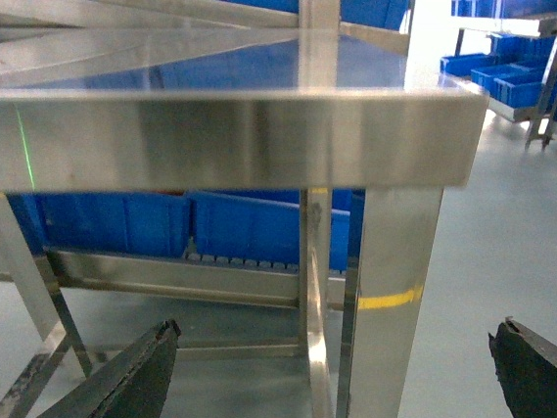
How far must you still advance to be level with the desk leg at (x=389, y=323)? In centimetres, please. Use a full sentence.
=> Looking down the gripper's axis, the fingertips are behind the desk leg at (x=389, y=323) by 10.2 cm.
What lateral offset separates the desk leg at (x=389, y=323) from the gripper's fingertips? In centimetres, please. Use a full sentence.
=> The arm's lateral step to align the jaws with the desk leg at (x=389, y=323) is 4.4 cm to the right.
